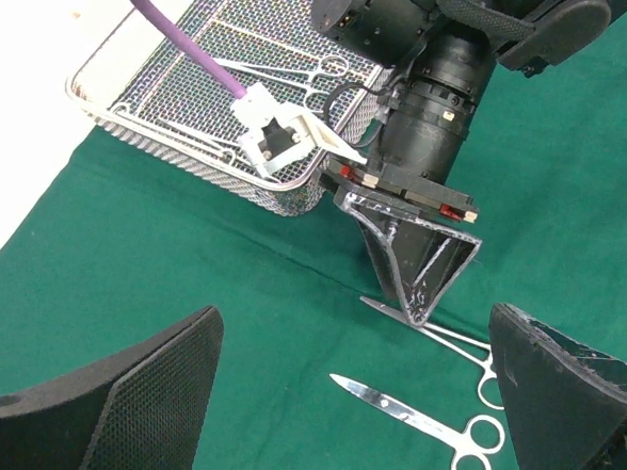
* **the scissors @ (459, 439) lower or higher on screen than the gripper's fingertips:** lower
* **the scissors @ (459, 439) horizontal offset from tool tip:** 7.6cm right
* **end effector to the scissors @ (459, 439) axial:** 3.4cm
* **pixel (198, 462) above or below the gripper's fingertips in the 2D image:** below
